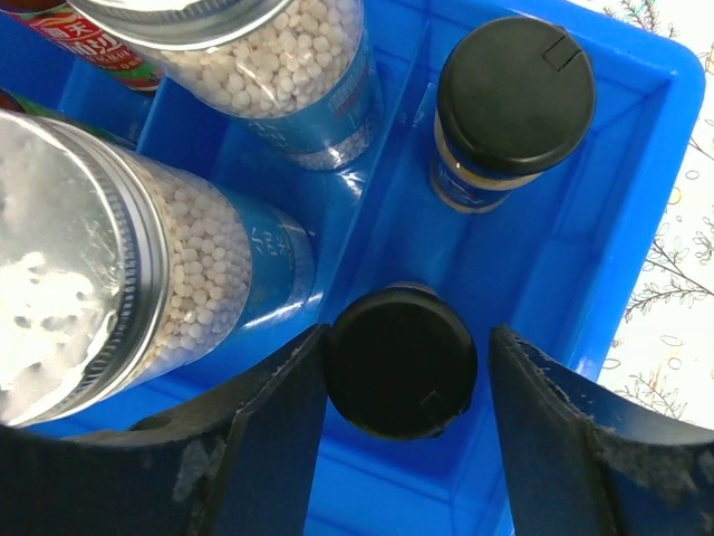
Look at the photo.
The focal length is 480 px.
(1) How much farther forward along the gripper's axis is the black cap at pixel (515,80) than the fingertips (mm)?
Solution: 34
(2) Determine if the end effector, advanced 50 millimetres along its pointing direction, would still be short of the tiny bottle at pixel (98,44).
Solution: Yes
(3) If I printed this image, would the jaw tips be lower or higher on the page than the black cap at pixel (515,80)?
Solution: Lower
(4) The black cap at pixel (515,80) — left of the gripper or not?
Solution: No
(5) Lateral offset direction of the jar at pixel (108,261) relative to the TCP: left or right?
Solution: left
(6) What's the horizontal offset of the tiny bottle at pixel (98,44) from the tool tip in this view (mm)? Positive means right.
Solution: -109
